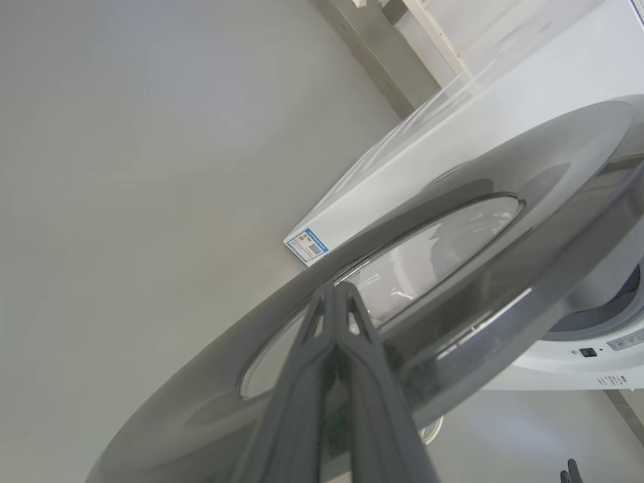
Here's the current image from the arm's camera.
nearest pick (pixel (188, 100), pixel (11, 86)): pixel (11, 86)
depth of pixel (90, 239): 0.57 m
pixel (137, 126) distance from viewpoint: 0.66 m
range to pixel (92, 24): 0.65 m
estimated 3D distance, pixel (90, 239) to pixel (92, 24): 0.44 m
